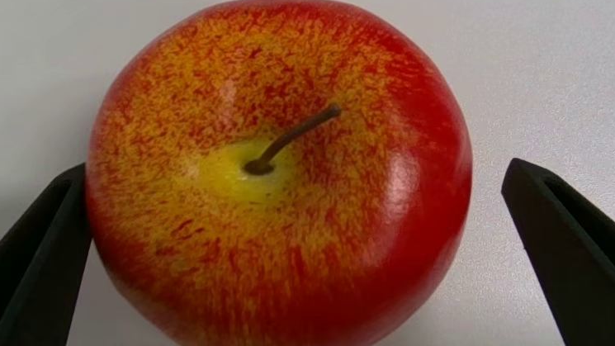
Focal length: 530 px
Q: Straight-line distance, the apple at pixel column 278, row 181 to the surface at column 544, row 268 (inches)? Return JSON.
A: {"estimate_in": 2.3}
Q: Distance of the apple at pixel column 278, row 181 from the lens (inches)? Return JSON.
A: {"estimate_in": 3.7}
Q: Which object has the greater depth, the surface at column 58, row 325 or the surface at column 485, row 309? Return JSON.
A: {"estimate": "surface at column 485, row 309"}
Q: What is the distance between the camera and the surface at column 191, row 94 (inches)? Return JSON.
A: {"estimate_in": 3.8}
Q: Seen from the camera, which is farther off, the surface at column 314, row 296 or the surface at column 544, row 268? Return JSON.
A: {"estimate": "surface at column 544, row 268"}
